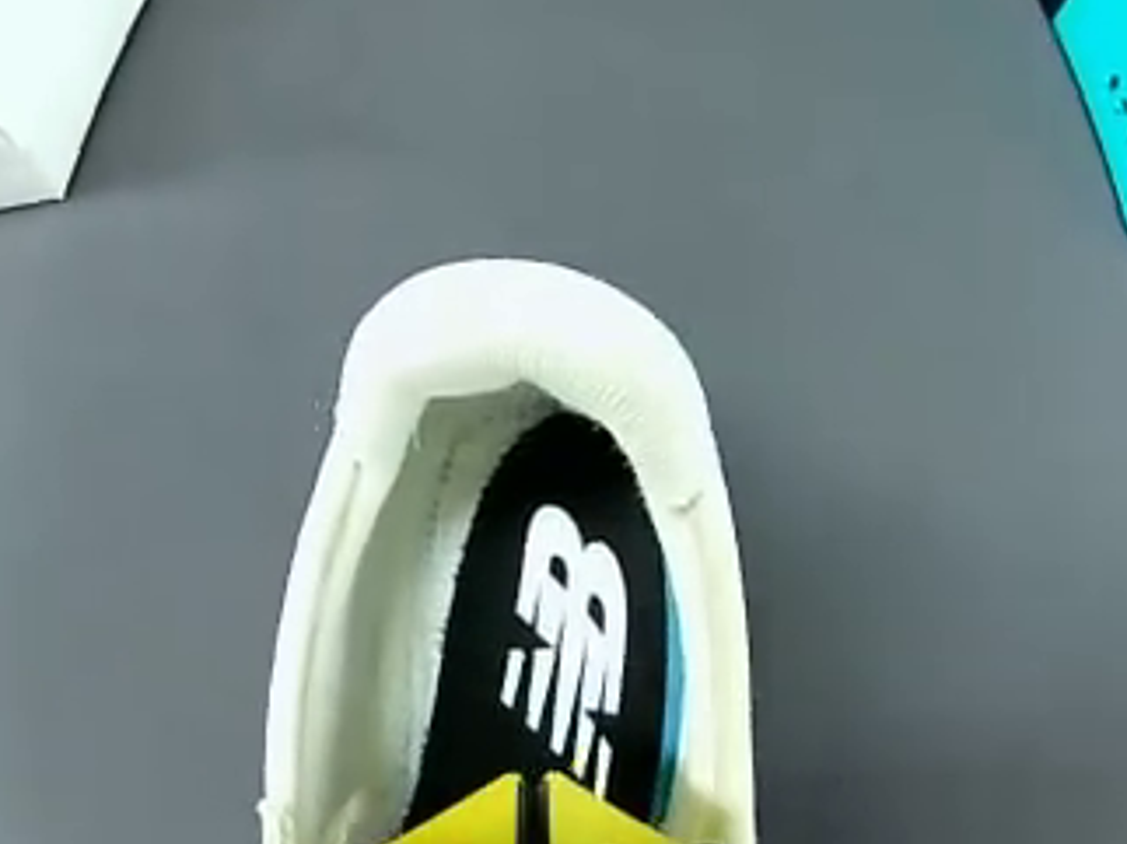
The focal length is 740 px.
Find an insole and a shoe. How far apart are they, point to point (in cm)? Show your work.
Insole: at (561, 653), depth ≈ 14.0 cm
Shoe: at (512, 590), depth ≈ 13.9 cm
Gap across the image ≈ 1.5 cm
Depth gap = 14.0 - 13.9 = 0.1 cm
Total distance = √(gap across the image² + depth gap²) = √(1.5² + 0.1²) = 1.5 cm
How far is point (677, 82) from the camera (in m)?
0.21
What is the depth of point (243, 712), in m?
0.19
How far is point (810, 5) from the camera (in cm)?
22.3
